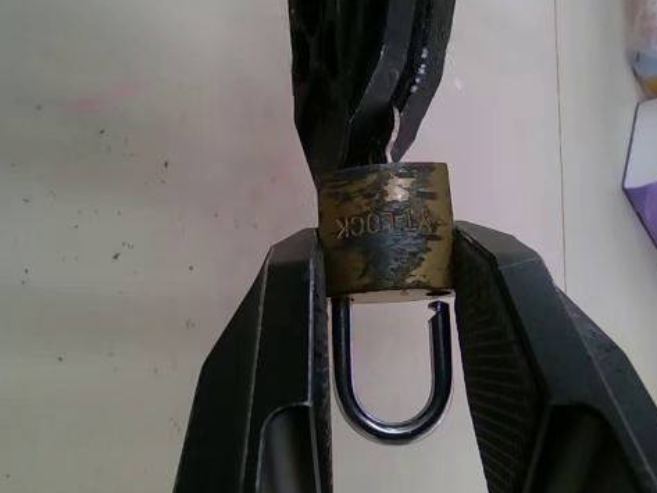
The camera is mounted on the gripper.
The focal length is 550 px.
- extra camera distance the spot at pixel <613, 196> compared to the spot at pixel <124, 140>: 20cm
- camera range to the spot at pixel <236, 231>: 16cm
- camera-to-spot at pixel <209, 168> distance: 15cm
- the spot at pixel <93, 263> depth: 13cm
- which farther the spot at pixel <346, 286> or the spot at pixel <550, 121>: The spot at pixel <550, 121>
